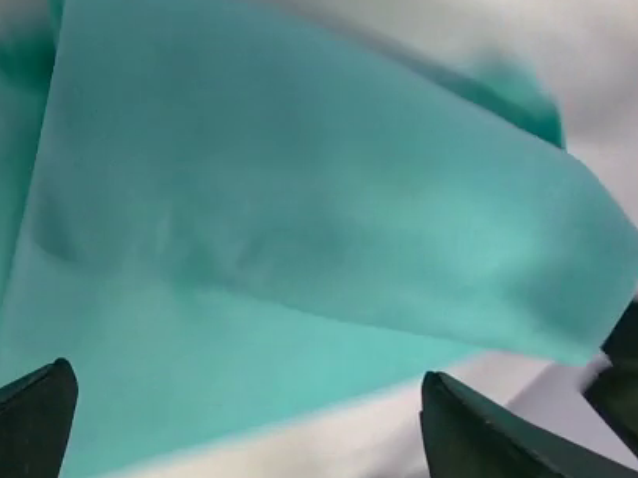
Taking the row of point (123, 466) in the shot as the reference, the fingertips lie above it.
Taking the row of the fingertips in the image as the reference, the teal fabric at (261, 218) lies above it.
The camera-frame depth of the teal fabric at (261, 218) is 7 inches.
